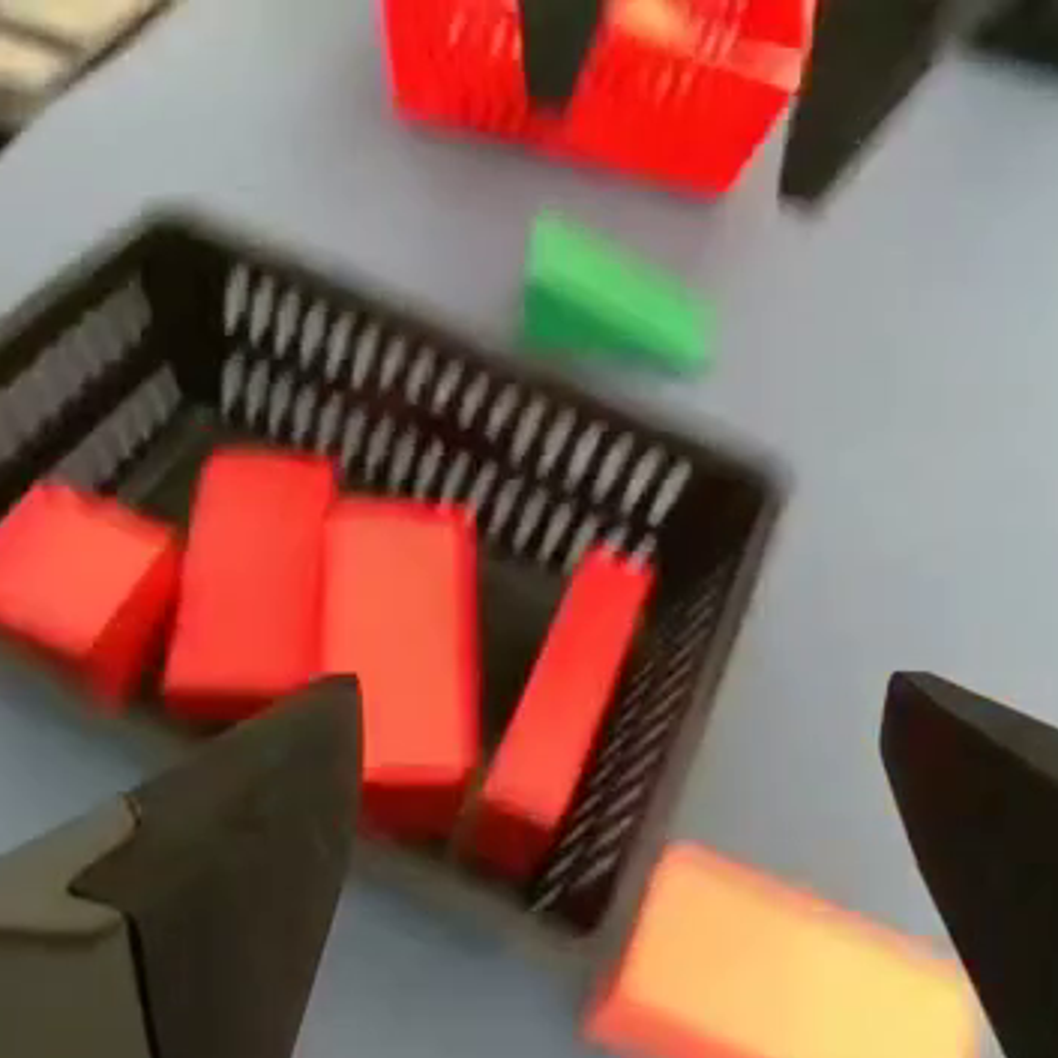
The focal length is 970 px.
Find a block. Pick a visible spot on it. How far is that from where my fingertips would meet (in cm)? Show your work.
Where the fingertips would meet: at (619, 709), depth ≈ 10.9 cm
Block: at (520, 807), depth ≈ 17.1 cm
Forward = object depth - fingertip depth = 17.1 - 10.9 = 6.2 cm
Right of the fingertips ≈ -1.1 cm
Down from the fingertips ≈ 2.8 cm
Straight-line distance = √(forward² + right² + down²) = √(6.2² + (-1.1)² + 2.8²) = 6.9 cm
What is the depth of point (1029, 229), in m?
0.380
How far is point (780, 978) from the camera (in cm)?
16.4
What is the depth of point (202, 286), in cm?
21.7
